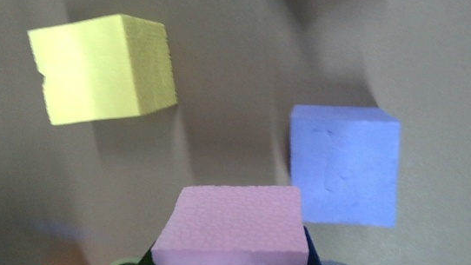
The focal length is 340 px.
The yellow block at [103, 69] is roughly 8.1 centimeters across.
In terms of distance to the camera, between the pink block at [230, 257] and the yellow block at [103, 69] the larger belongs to the yellow block.
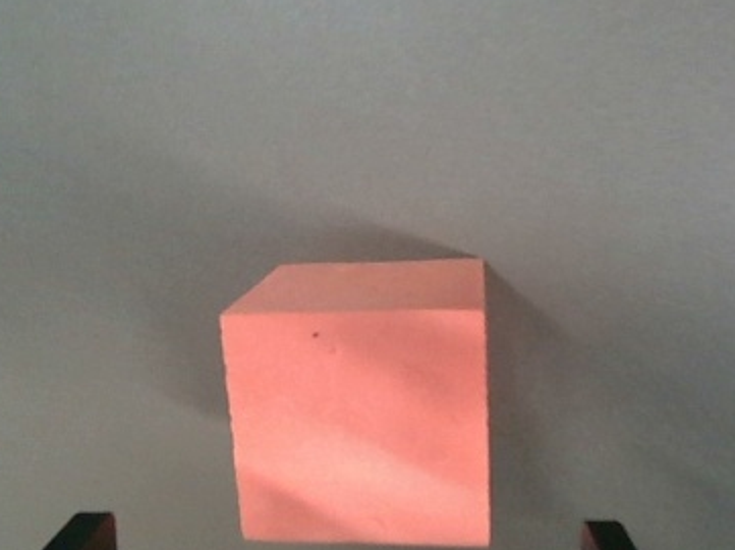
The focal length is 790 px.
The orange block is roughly 6.1 centimeters across.
